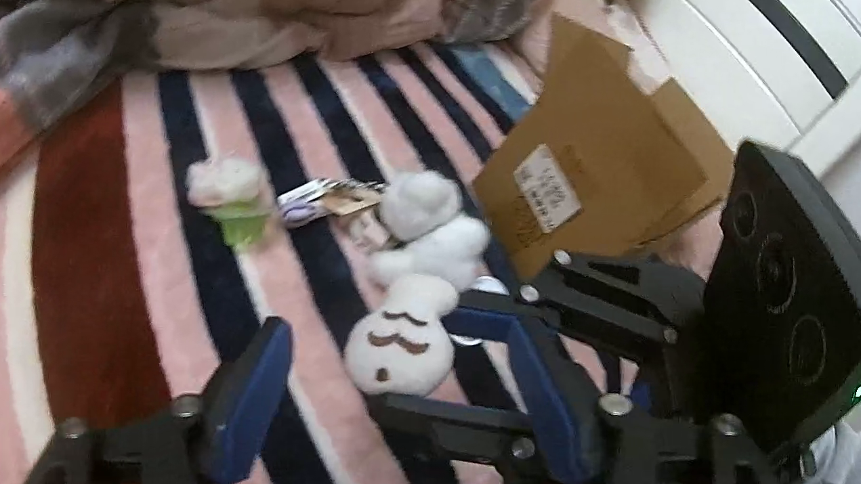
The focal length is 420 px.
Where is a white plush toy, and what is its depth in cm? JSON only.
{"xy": [436, 223], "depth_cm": 26.9}
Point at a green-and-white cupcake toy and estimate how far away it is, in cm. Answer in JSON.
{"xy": [236, 200], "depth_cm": 24.6}
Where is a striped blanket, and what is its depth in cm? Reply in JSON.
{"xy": [144, 298], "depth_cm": 20.2}
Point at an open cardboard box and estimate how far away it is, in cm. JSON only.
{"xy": [597, 169], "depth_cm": 25.9}
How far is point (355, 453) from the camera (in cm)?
20.4
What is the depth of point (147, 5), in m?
0.28
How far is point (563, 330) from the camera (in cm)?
15.3
